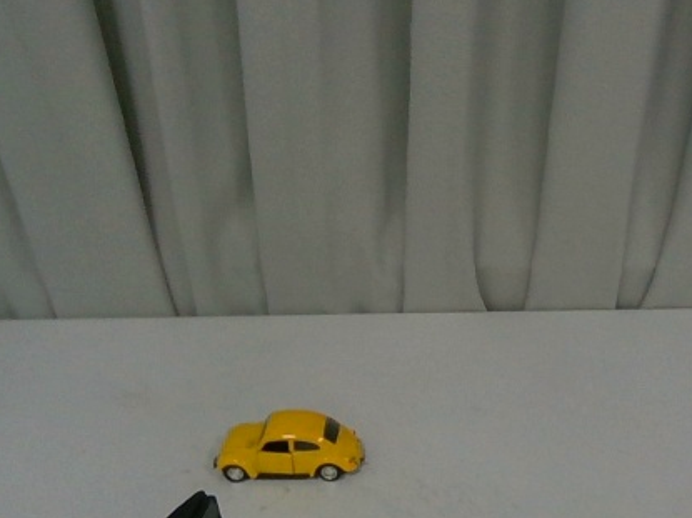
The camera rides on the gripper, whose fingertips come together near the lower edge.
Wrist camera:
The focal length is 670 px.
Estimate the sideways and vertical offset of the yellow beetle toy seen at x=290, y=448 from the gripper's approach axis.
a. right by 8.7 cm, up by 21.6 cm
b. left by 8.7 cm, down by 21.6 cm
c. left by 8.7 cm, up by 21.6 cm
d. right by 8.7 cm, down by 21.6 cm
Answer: b
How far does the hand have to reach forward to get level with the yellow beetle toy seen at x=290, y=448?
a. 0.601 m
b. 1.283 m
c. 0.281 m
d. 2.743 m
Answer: c
